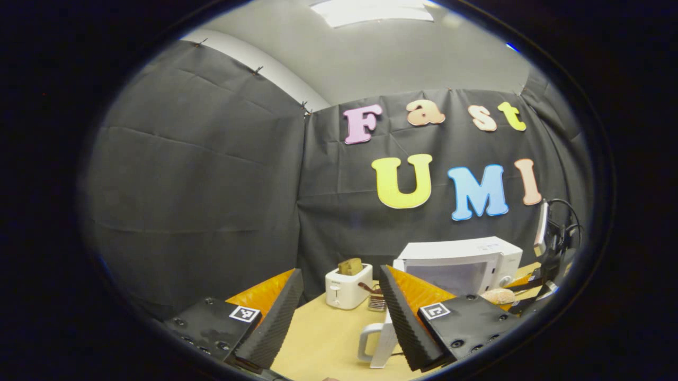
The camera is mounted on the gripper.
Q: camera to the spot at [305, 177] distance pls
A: Approximately 111.0 centimeters.
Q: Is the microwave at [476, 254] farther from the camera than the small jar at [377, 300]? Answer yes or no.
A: No
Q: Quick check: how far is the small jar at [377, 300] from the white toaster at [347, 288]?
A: About 12.9 centimeters.
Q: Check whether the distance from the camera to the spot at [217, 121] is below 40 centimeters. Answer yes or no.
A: No
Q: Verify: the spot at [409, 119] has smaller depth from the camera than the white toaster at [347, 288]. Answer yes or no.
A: No
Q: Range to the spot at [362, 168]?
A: 101.1 centimeters from the camera.
